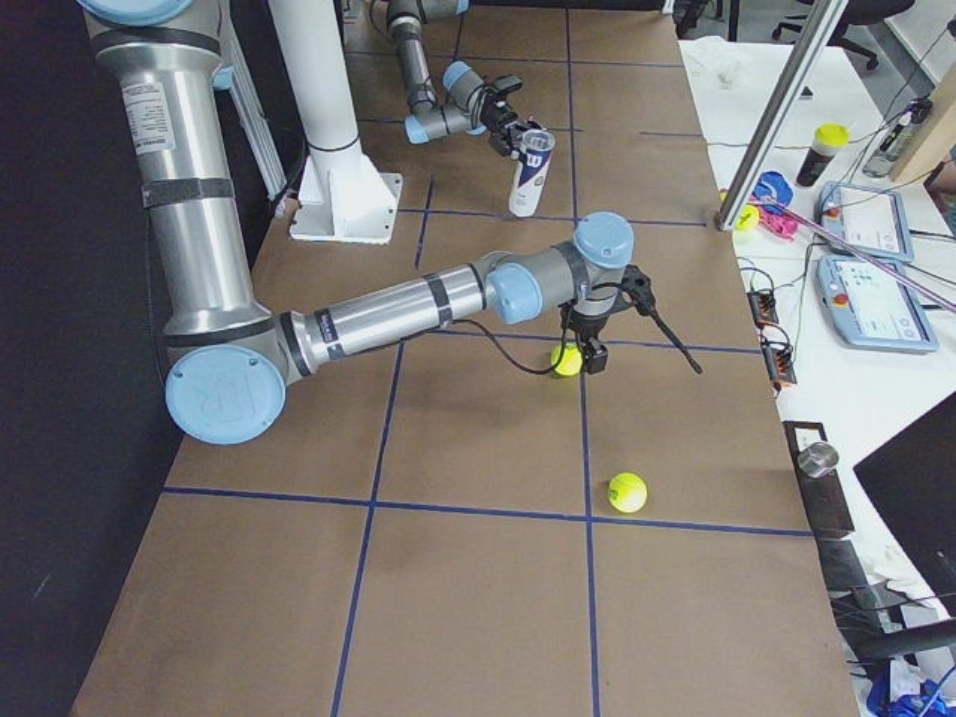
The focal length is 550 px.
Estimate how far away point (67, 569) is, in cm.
94.3
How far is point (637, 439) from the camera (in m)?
1.095
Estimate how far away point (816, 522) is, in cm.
102.4
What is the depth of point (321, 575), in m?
0.950
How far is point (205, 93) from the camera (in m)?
0.563
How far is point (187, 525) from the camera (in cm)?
100.1
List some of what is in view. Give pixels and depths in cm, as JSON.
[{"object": "spare tennis balls on desk", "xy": [747, 220], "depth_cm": 155.1}, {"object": "aluminium frame post", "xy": [819, 27], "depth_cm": 102.4}, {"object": "blue cloth", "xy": [773, 190], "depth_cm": 167.2}, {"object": "black computer monitor", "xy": [911, 481], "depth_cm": 88.6}, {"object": "metal cup", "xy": [814, 460], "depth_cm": 107.9}, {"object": "dark bottle yellow lid", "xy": [829, 136], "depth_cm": 156.0}]
